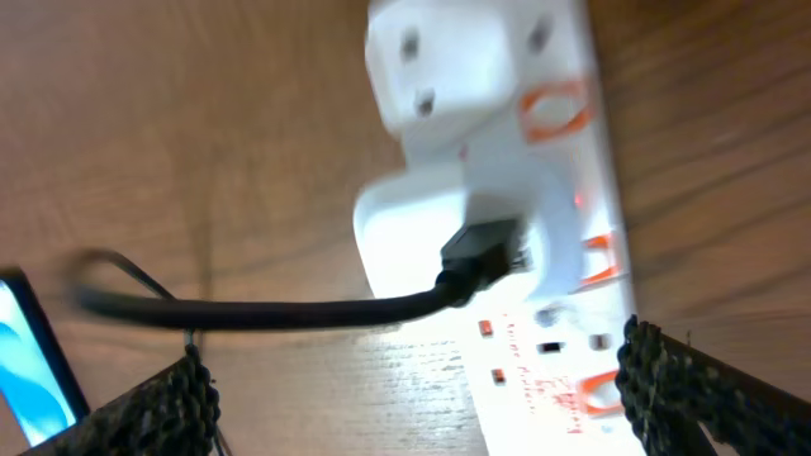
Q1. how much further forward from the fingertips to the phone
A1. Something like 0.145 m.

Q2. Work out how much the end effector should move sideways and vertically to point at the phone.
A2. Shift 0.262 m to the left and 0.160 m down.

